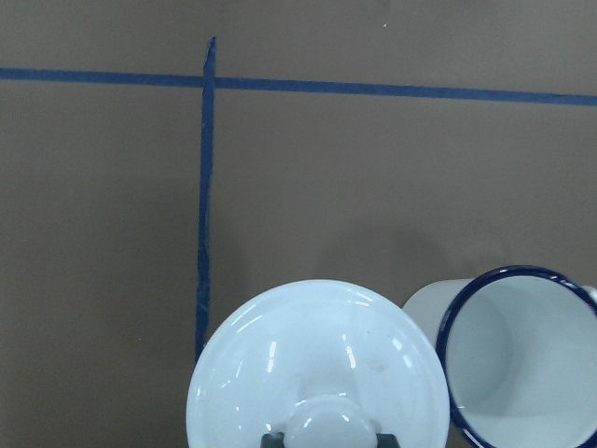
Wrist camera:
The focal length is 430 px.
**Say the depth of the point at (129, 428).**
Roughly 0.312 m.

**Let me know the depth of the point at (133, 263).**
Roughly 0.328 m.

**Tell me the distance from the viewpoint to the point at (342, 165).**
Roughly 0.353 m.

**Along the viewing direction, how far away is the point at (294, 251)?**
Roughly 0.340 m.

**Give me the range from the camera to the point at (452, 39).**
Roughly 0.377 m.

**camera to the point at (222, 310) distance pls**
Roughly 0.329 m.

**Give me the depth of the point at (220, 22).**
Roughly 0.359 m.

